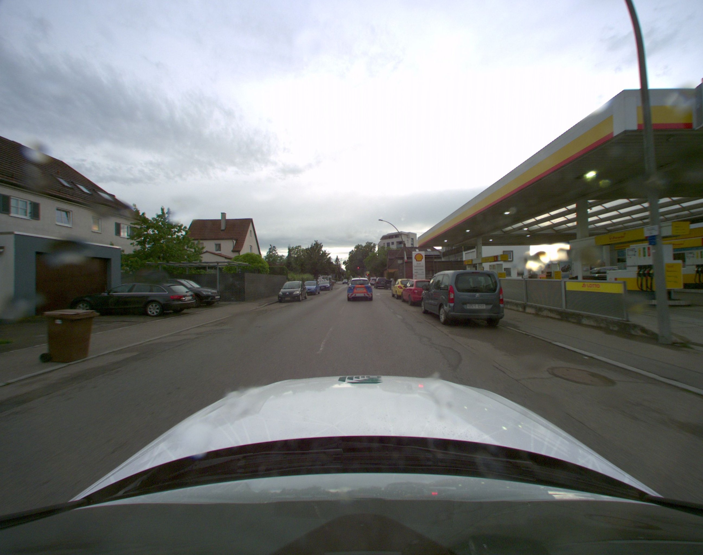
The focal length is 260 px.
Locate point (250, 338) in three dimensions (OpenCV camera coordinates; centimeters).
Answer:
(-292, 170, 723)

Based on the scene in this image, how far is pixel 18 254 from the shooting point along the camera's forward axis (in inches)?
397

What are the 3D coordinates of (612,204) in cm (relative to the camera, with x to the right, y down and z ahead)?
(1540, -424, 1583)

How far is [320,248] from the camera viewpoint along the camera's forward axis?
171 ft

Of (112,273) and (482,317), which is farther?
(112,273)

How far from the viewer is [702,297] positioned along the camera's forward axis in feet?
36.2

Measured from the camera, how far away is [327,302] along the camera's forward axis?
56.1ft

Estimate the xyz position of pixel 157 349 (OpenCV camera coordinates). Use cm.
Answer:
(-482, 176, 638)

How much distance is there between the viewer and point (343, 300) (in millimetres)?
17301

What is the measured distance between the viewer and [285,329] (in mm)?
8232

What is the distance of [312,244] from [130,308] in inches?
1638

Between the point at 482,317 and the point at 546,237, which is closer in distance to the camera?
the point at 482,317

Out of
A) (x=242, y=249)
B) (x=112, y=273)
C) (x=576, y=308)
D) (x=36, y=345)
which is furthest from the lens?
(x=242, y=249)

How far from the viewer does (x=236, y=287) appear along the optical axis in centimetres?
1824

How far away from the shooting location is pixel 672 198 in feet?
48.7

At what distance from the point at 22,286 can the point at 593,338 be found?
746 inches

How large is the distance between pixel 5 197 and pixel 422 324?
24.8 meters

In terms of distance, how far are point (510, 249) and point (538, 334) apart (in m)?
38.3

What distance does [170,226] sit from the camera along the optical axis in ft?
71.0

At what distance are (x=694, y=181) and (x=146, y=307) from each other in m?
23.7

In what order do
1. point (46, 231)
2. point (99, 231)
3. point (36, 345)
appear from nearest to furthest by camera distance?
point (36, 345)
point (46, 231)
point (99, 231)

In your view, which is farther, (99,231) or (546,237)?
(546,237)

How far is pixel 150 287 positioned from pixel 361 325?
9.63 meters
